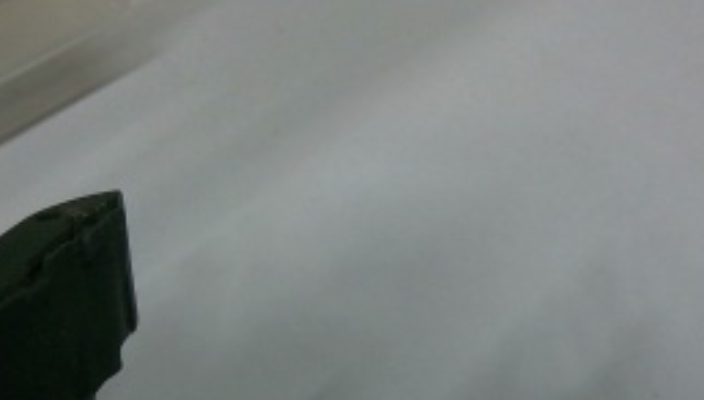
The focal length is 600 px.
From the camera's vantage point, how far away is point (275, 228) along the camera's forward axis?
15.4cm

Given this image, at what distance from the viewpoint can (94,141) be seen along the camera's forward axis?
0.172 m

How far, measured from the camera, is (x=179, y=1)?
8.19 inches

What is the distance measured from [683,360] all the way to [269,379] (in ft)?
0.306

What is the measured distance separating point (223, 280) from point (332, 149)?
48 mm

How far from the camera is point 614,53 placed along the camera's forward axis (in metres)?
0.191

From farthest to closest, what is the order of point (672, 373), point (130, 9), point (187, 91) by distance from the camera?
point (130, 9) → point (187, 91) → point (672, 373)

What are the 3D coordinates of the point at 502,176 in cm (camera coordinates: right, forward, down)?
(4.1, 16.2, -0.6)

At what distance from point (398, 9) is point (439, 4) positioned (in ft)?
0.048

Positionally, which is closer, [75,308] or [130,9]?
[75,308]

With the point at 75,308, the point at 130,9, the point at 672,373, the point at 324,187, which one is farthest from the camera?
the point at 130,9

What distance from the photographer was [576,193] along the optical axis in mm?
159

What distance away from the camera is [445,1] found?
20.7cm

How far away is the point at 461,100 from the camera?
179mm

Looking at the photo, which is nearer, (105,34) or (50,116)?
(50,116)

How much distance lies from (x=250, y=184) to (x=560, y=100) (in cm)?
9.6

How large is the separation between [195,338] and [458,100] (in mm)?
101

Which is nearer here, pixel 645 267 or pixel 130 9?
pixel 645 267

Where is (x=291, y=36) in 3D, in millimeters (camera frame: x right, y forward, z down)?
(-20, 196, -54)

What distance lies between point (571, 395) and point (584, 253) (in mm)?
37

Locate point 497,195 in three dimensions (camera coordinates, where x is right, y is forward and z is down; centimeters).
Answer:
(3.9, 15.9, -0.1)

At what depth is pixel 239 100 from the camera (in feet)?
0.591

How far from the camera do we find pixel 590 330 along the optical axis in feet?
0.449
